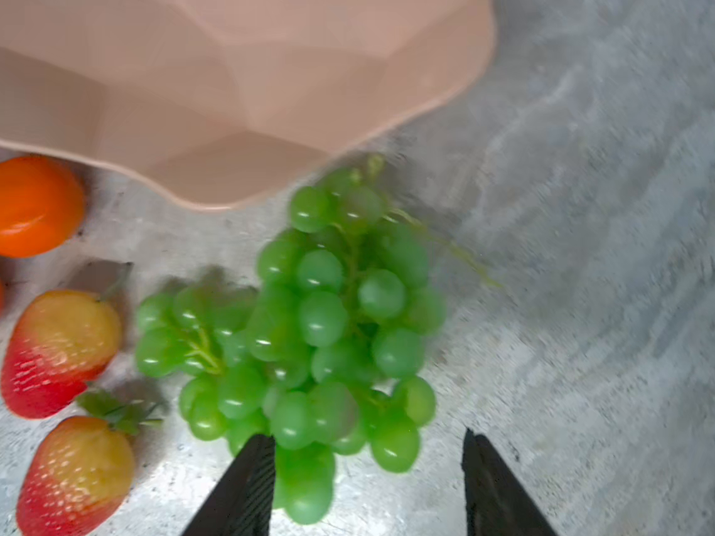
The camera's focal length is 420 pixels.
- Please determine whether the fruit bowl seen at (210,8) is within 10 inches of the gripper's fingertips in straight-line distance. (yes/no)
- yes
- Name the horizontal direction in the image that the strawberry seen at (80,471) should be moved to align with the gripper.
- right
- Does forward motion of 0.9 inches put the gripper's fingertips on the far side of the point level with the strawberry seen at (80,471)? (yes/no)
- no
